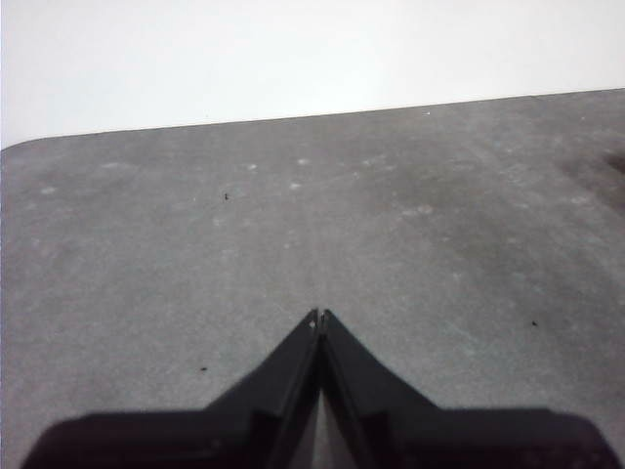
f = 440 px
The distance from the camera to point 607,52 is 0.738 metres.
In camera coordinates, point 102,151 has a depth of 0.625 metres.
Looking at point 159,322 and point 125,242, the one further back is point 125,242.
